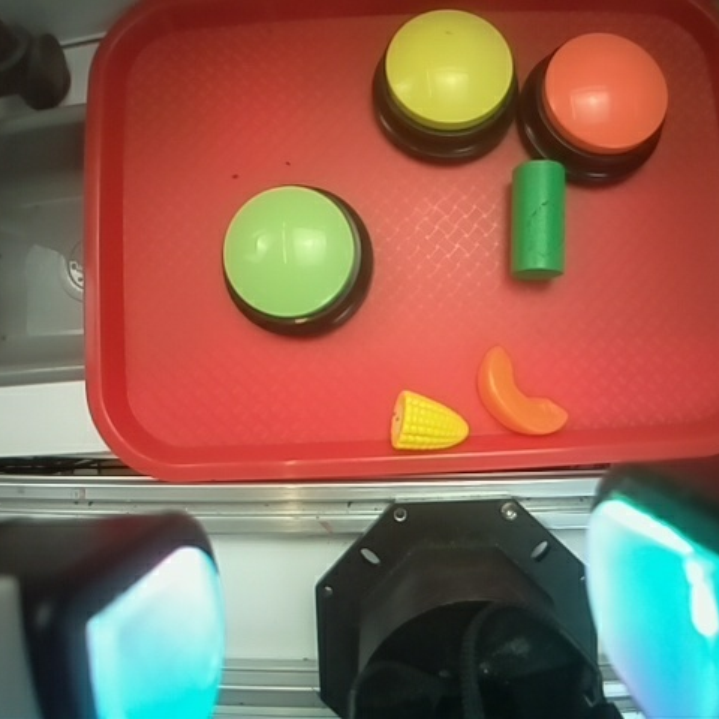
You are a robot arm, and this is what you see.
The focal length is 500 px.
Width-wise, the orange button @ (602, 92) comes in at seventy-three millimetres.
The maximum extent of the cylinder @ (537, 220) is roughly sixty-seven millimetres.
The cylinder @ (537, 220) lies at a distance from the orange button @ (602, 92) of about eighty-two millimetres.
The depth at the cylinder @ (537, 220) is two hundred seventy-three millimetres.
Width-wise, the cylinder @ (537, 220) comes in at thirty millimetres.
